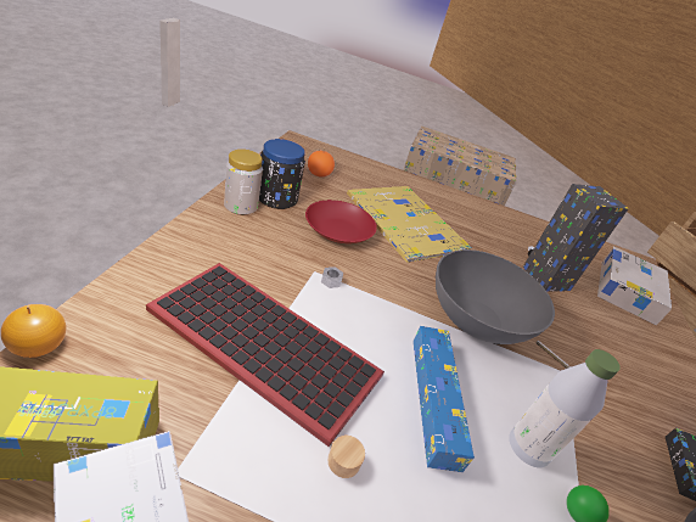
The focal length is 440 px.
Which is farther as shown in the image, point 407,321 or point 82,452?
point 407,321

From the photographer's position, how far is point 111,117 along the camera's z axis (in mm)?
2422

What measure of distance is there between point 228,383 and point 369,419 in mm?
177

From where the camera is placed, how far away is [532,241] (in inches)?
39.44

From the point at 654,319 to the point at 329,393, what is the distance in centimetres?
68.9

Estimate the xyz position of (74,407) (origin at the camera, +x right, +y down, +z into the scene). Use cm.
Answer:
(-24.5, 13.1, 40.7)

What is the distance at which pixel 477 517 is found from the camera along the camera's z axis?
0.481 metres

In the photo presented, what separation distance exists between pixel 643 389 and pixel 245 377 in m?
0.620

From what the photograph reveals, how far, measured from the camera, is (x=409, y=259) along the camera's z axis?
82.7cm

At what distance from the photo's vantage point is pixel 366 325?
671 millimetres

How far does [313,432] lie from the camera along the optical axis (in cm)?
50.8

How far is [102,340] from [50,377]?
0.132 meters

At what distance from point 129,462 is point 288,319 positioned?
36.5cm

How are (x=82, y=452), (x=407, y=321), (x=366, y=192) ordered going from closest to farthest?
1. (x=82, y=452)
2. (x=407, y=321)
3. (x=366, y=192)

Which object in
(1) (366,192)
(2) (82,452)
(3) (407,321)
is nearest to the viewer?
(2) (82,452)

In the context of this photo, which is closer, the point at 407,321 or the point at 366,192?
the point at 407,321

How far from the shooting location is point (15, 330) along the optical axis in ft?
1.581

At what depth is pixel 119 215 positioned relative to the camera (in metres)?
1.796

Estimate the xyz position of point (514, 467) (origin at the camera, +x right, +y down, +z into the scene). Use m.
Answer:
(0.202, 0.251, 0.538)

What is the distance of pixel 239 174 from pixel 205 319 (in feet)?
0.939

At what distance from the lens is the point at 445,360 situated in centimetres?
60.1

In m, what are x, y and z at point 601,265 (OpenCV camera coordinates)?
(0.571, 0.011, 0.984)
